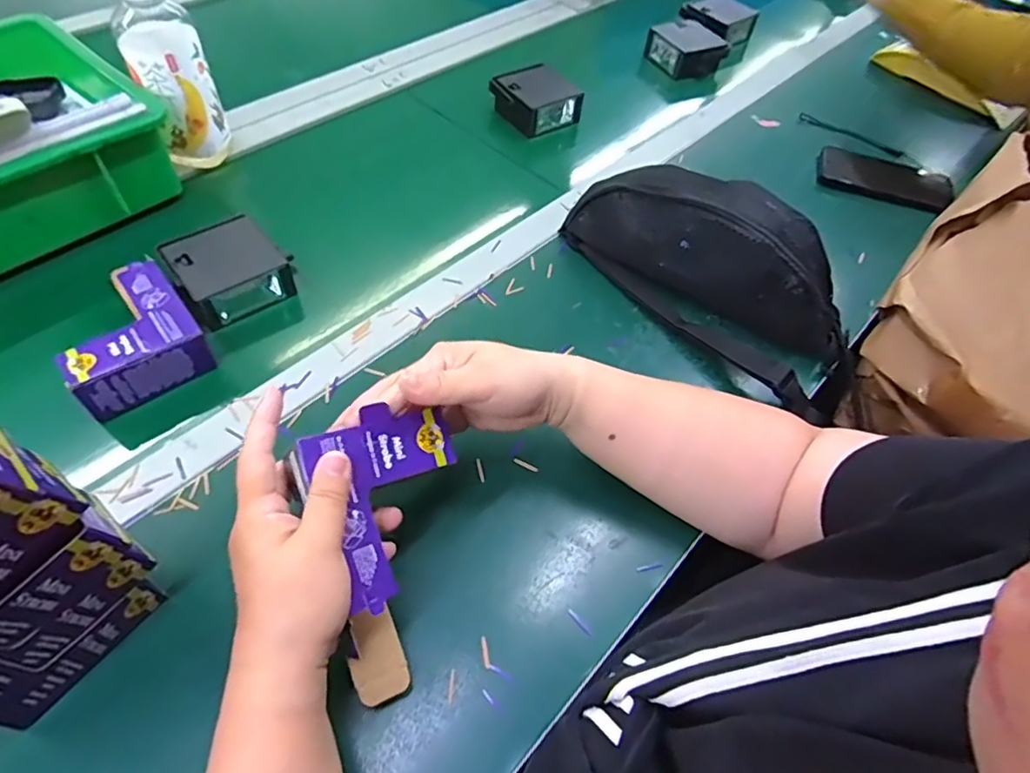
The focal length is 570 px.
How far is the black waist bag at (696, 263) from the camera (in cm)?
54.3
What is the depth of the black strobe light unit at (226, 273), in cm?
54.2
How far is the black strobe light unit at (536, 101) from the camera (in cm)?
74.7
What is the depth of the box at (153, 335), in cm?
47.8
